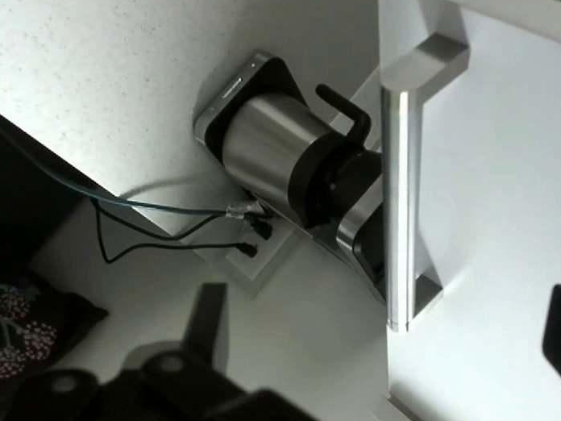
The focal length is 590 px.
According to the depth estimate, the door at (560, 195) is 9.0 inches from the camera.
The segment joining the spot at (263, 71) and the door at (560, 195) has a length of 27.5 inches.
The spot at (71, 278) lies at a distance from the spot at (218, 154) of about 20.7 inches.
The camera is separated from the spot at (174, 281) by 44.7 inches.
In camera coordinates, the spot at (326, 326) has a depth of 40.3 inches.
